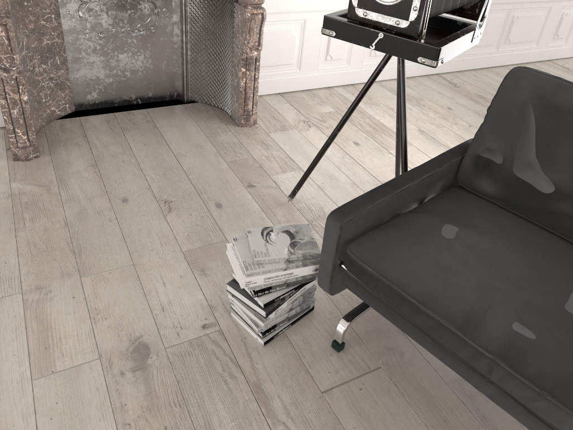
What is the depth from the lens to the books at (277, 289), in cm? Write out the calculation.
Edge pixels: (231, 274), (314, 279)
Physical span parallel to the image plane ≈ 31.5 cm
Apparent span = sqrt((314 - 231)^2 + (279 - 274)^2) = 83 px
Focal length ≈ 490 px
Depth = focal length * physical span / apparent span = 490 * 31.5 / 83 = 186.0 cm
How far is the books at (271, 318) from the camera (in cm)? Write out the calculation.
Edge pixels: (227, 291), (314, 292)
Physical span parallel to the image plane ≈ 34.4 cm
Apparent span = sqrt((314 - 227)^2 + (292 - 291)^2) = 87 px
Depth = focal length * physical span / apparent span = 490 * 34.4 / 87 = 193.7 cm
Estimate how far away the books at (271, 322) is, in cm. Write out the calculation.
Edge pixels: (228, 297), (314, 301)
Physical span parallel to the image plane ≈ 34.4 cm
Apparent span = sqrt((314 - 228)^2 + (301 - 297)^2) = 86 px
Depth = focal length * physical span / apparent span = 490 * 34.4 / 86 = 196.0 cm
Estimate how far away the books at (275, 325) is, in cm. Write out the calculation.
Edge pixels: (230, 311), (314, 308)
Physical span parallel to the image plane ≈ 33.5 cm
Apparent span = sqrt((314 - 230)^2 + (311 - 308)^2) = 84 px
Depth = focal length * physical span / apparent span = 490 * 33.5 / 84 = 195.4 cm
